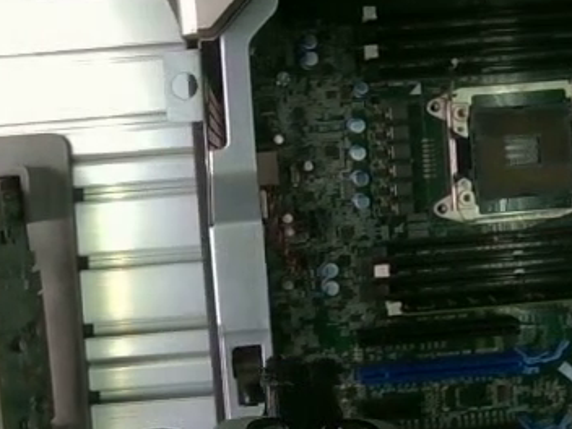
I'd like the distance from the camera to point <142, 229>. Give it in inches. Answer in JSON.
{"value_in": 14.5}
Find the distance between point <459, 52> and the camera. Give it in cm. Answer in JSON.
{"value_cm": 35.1}
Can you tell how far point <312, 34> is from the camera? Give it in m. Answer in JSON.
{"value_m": 0.347}
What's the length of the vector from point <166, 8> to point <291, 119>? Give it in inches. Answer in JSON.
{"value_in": 3.8}
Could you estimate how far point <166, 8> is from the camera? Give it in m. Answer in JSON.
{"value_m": 0.361}
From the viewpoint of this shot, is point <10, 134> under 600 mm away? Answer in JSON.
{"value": true}
